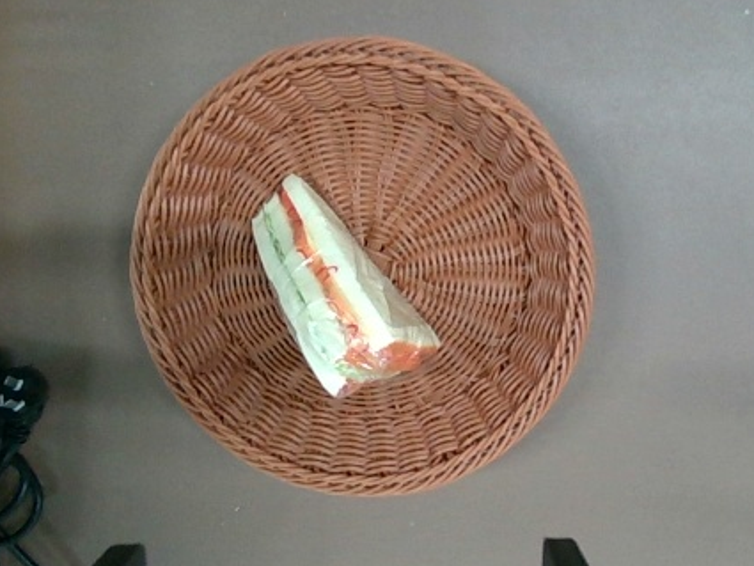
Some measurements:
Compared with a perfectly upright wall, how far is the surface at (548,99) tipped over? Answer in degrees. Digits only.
90
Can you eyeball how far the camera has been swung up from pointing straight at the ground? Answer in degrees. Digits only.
12
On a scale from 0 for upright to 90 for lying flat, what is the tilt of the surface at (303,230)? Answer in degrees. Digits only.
46
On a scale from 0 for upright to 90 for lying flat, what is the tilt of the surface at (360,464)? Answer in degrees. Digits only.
39
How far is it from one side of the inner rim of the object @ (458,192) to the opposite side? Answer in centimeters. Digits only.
28
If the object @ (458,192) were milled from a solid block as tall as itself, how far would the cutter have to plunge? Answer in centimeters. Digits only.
4
